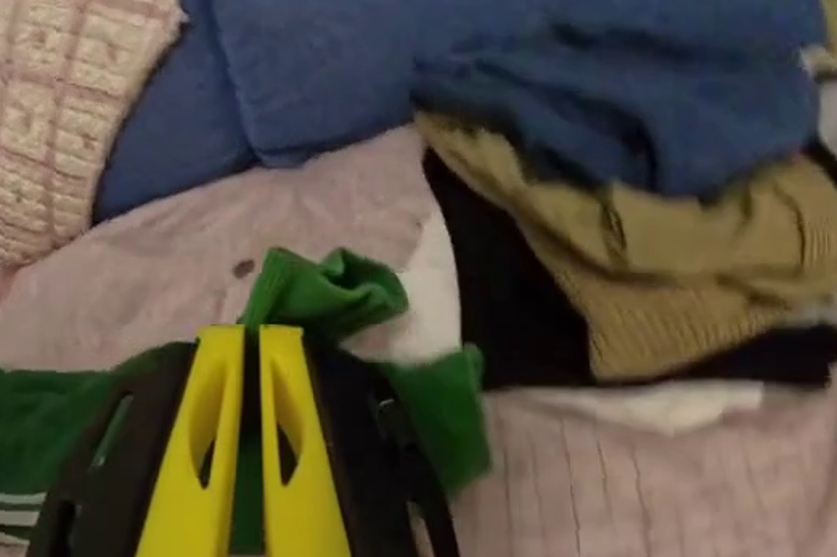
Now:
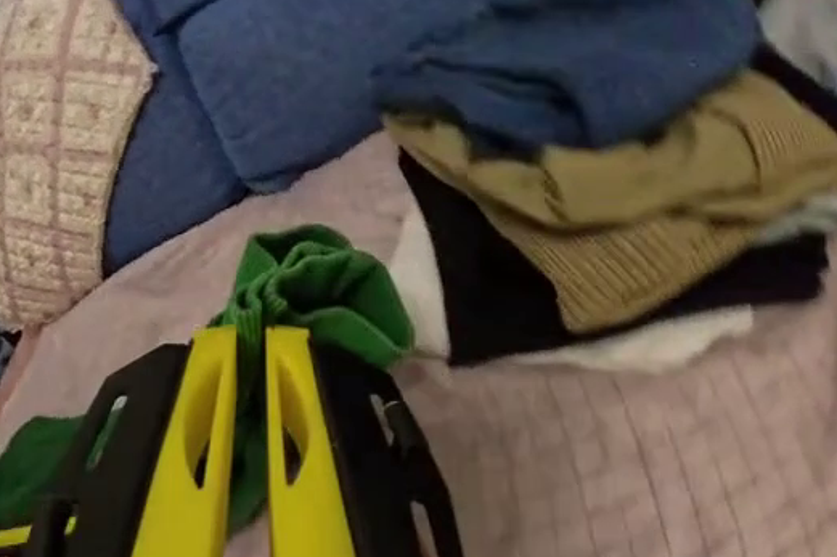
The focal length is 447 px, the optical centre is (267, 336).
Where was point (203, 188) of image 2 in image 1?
[211, 150]
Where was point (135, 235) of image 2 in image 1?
[131, 186]
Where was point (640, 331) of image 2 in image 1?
[659, 388]
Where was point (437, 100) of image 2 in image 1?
[496, 109]
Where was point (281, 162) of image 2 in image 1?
[299, 138]
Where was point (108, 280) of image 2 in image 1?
[95, 229]
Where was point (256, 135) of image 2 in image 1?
[277, 105]
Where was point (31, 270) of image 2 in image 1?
[16, 206]
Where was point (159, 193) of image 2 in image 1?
[164, 147]
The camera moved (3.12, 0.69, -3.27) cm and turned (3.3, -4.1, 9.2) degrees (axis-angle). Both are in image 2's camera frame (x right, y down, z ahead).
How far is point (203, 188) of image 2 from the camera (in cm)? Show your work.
Match in image 1: (211, 150)
Lens distortion: too large to triangulate
Depth ≈ 96.3 cm
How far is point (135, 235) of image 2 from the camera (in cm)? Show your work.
Match in image 1: (131, 186)
Lens distortion: too large to triangulate
Depth ≈ 102.9 cm
